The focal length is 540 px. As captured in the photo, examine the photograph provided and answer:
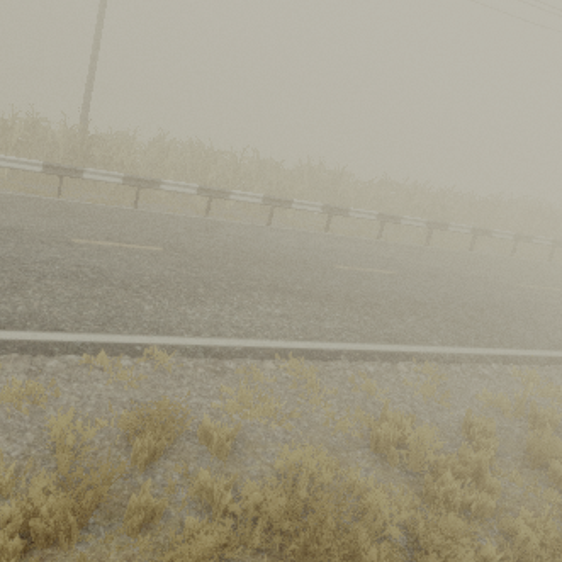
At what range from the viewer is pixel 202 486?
529 centimetres

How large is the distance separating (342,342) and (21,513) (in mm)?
5605

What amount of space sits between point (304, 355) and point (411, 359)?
6.61 ft

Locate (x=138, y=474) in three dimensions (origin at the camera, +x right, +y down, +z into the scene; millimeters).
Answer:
(-1357, 1780, 5358)

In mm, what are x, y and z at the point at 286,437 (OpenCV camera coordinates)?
(38, 1731, 6533)

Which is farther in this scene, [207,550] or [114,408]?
[114,408]

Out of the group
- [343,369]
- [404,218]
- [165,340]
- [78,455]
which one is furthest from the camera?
[404,218]

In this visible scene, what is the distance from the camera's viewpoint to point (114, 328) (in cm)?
753

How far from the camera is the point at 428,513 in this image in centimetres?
569

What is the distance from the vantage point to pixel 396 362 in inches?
361

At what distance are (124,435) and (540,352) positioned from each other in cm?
836

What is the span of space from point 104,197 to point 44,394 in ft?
32.6

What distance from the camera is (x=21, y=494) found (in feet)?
15.7

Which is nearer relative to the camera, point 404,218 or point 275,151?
point 404,218

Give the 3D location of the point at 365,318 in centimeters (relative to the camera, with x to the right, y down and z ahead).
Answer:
(152, 62, 1021)

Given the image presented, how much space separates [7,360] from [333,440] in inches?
155

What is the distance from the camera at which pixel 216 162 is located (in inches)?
712

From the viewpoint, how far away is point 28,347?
22.0 feet

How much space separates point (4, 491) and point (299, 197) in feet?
49.1

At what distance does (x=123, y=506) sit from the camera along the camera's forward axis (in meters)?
4.96

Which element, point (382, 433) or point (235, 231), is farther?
point (235, 231)

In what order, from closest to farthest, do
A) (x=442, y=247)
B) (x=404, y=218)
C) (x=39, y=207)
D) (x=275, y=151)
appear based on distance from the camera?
(x=39, y=207) → (x=404, y=218) → (x=442, y=247) → (x=275, y=151)
